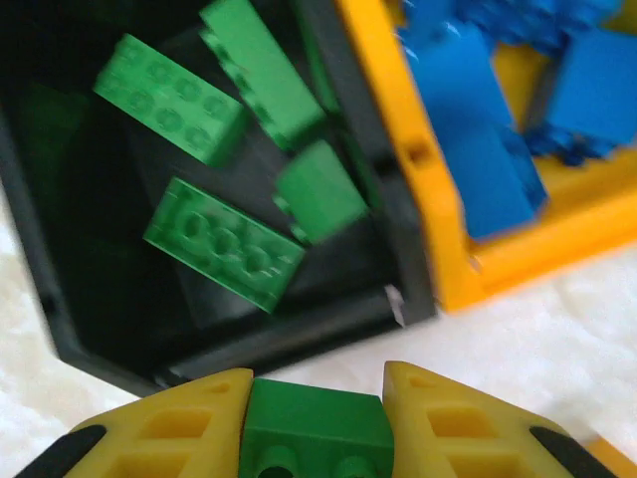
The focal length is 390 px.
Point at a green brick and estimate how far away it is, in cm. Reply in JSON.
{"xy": [144, 84], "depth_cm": 17.8}
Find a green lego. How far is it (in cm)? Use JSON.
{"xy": [204, 233], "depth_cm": 17.2}
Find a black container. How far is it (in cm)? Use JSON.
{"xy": [135, 319], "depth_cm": 15.3}
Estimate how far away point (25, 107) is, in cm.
13.6
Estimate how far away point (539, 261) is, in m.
0.139
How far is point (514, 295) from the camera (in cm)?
18.0
